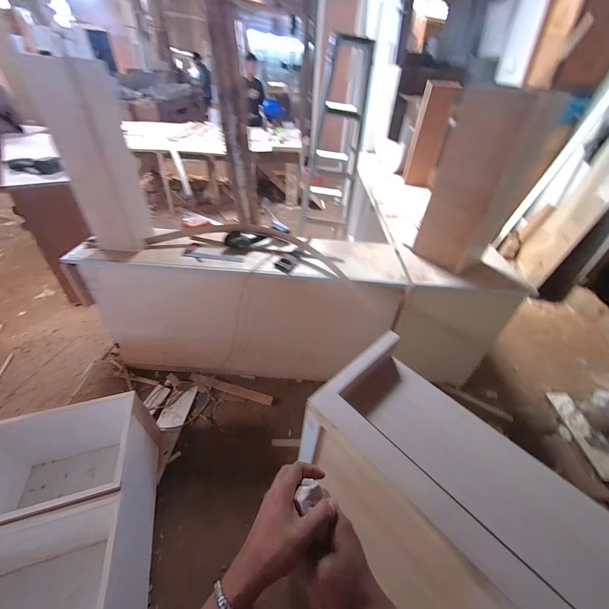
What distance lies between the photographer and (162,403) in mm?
1785

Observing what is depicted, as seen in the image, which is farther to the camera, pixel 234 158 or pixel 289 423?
pixel 234 158

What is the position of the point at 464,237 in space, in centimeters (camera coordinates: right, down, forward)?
(79.4, -33.3, 137.1)

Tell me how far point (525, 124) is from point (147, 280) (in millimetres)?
2014

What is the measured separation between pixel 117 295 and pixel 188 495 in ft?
4.04

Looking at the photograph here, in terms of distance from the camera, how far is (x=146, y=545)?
122.1 cm

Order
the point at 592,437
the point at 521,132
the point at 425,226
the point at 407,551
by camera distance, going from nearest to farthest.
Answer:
the point at 407,551 → the point at 521,132 → the point at 425,226 → the point at 592,437

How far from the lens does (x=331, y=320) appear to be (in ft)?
5.84

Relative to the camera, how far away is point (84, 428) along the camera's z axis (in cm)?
163.0

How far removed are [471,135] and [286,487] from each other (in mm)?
1701

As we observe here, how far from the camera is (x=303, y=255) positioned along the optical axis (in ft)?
4.77

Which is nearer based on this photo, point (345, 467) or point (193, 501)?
point (345, 467)

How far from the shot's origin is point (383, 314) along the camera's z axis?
5.268 feet

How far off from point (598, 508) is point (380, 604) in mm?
705

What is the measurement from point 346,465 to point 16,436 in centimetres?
167.8

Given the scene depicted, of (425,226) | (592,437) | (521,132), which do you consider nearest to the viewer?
(521,132)

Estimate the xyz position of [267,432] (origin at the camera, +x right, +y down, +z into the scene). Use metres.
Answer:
(-0.239, 0.825, 1.789)

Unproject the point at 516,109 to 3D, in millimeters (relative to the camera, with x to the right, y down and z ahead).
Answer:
(855, -787, 1116)

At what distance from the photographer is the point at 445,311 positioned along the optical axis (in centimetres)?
198.0

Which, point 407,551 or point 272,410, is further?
point 272,410

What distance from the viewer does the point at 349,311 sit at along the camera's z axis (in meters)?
1.73

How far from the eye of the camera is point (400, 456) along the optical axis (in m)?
0.64

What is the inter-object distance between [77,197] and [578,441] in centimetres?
304.1
